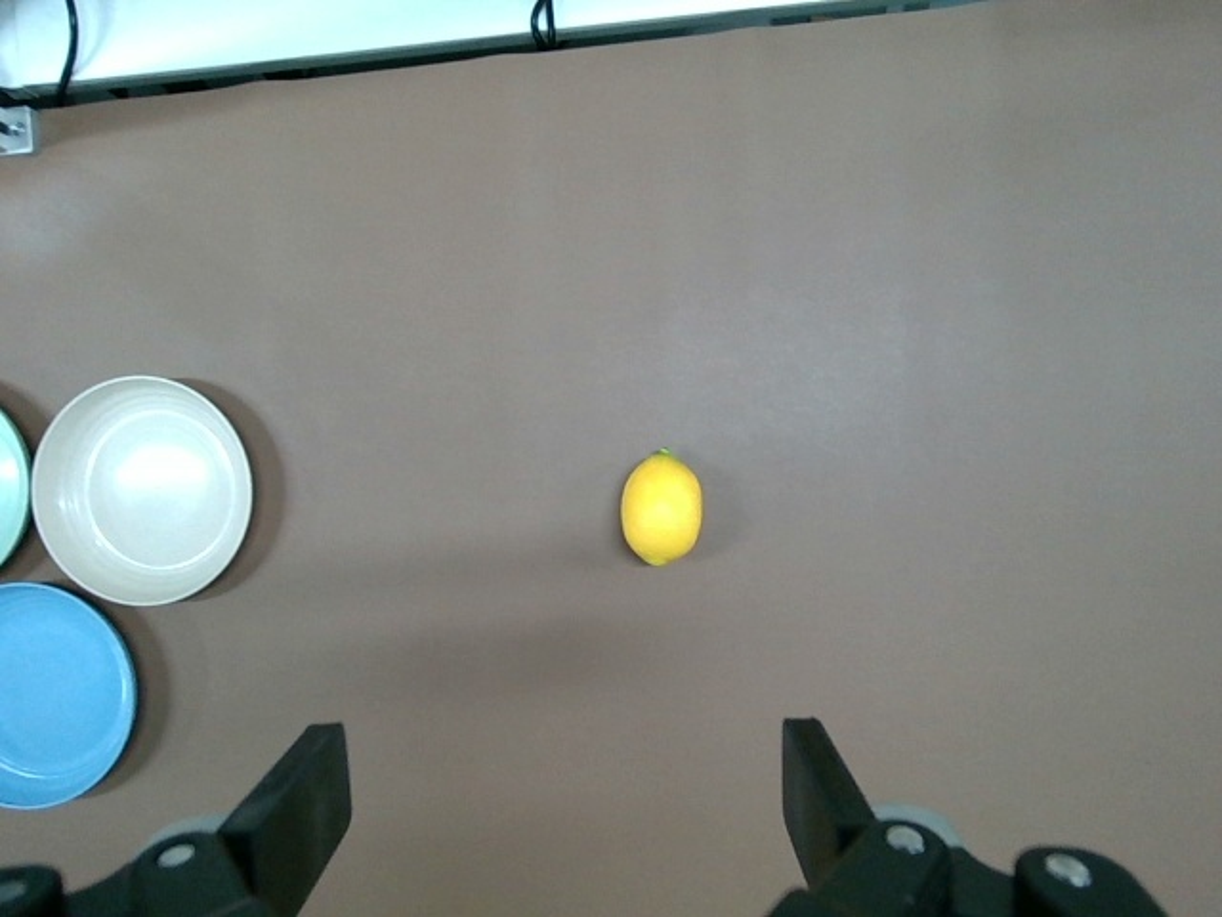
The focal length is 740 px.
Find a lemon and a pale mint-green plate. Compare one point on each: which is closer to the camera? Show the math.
Lemon: pixel (663, 505), depth ~ 56.7 cm
Pale mint-green plate: pixel (14, 459), depth ~ 64.0 cm
Compare the depths: 56.7 < 64.0
Closer: lemon
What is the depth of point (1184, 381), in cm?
59.4
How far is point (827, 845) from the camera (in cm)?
11.7
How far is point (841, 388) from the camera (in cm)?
61.4
